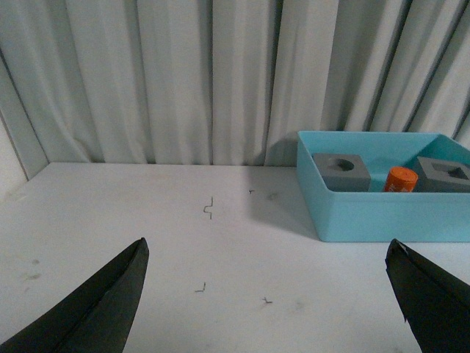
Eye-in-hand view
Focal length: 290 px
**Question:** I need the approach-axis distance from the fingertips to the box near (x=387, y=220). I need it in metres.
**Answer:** 0.278

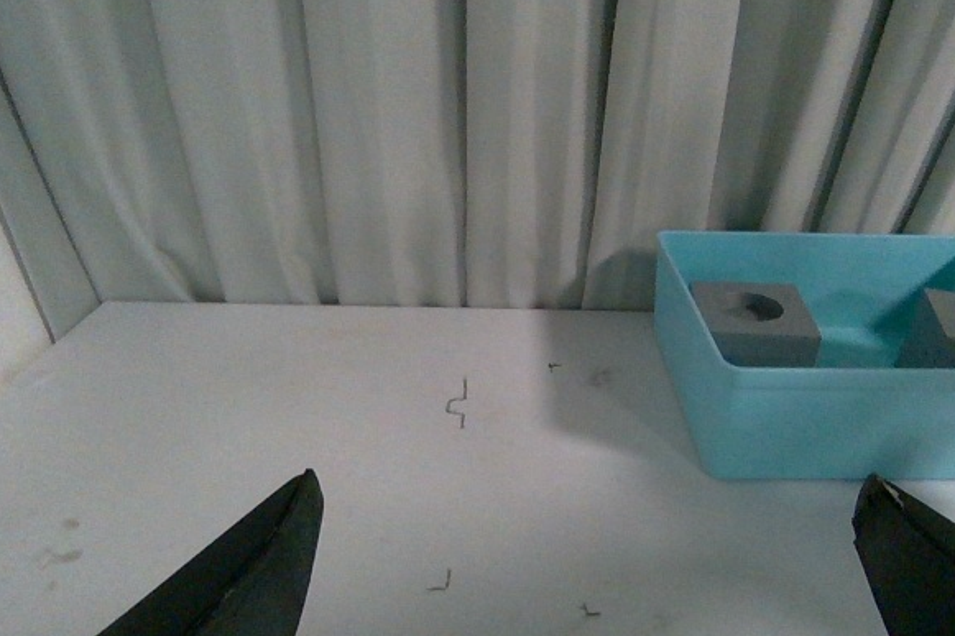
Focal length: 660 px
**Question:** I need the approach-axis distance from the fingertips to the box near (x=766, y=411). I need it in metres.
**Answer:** 0.276

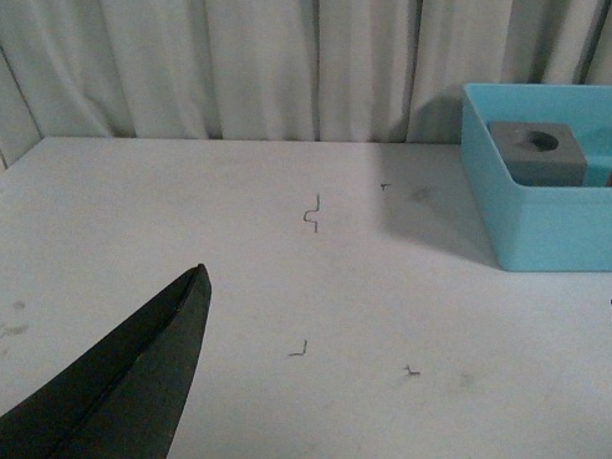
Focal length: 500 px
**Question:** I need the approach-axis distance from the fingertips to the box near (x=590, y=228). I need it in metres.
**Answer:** 0.278

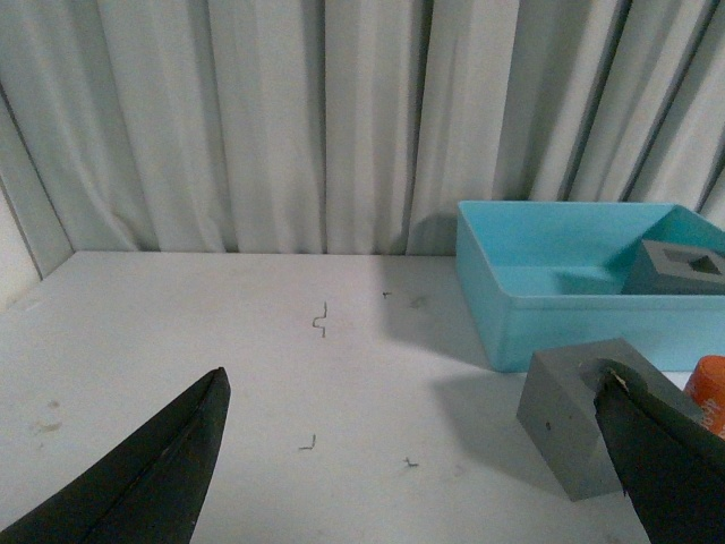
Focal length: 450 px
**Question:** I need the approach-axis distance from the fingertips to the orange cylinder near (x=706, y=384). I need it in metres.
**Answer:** 0.194

